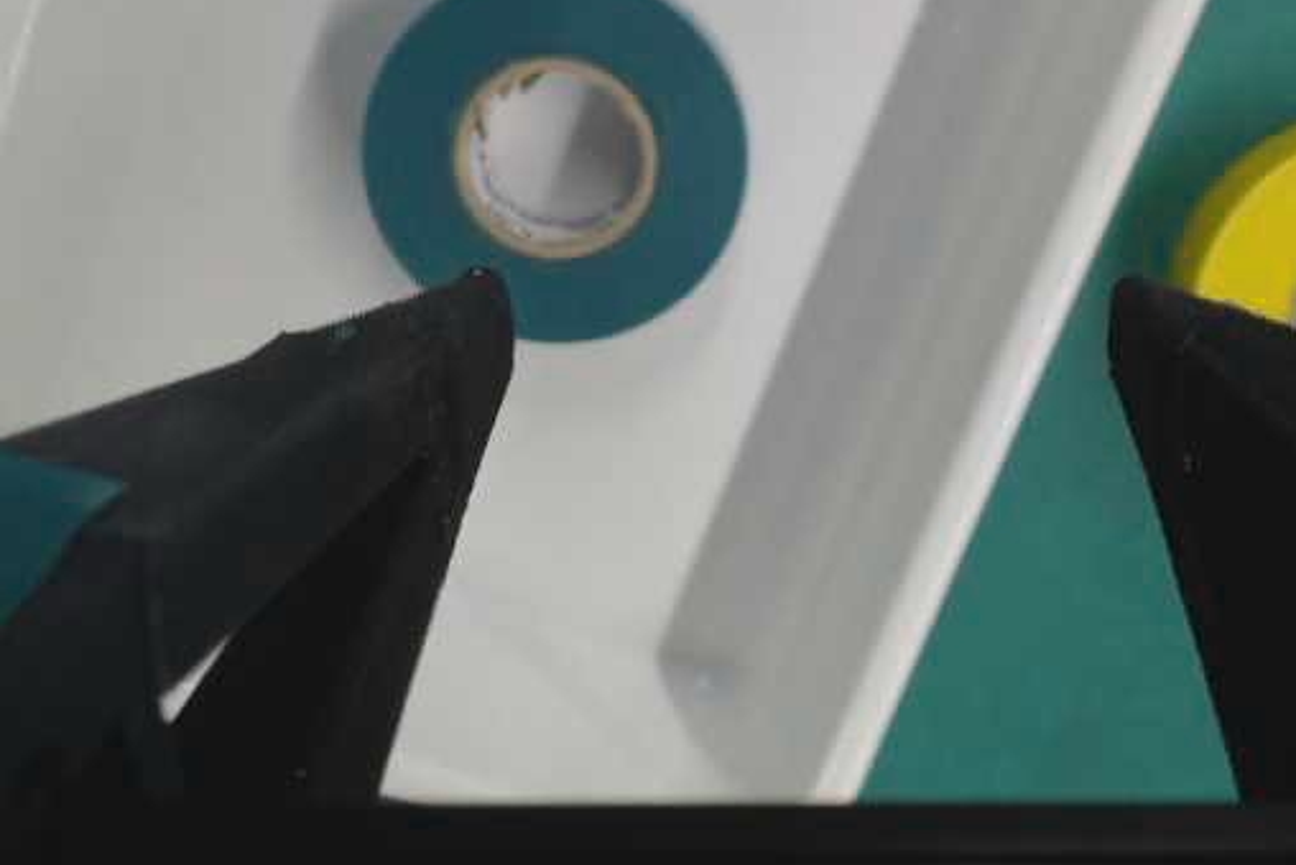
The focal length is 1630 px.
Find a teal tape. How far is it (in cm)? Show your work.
Position in the image: (682, 172)
Edges: (385, 56), (727, 239)
Size in the image = √((727 − 385)² + (239 − 56)²) = 388 px
Actual size ≈ 7.0 cm
Depth = focal length × actual size / size in the image = 1630 × 7.0 / 388 = 29.4 cm
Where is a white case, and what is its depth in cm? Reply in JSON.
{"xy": [1021, 284], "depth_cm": 29.2}
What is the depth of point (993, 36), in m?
0.311
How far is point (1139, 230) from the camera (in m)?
0.318
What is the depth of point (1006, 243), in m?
0.300
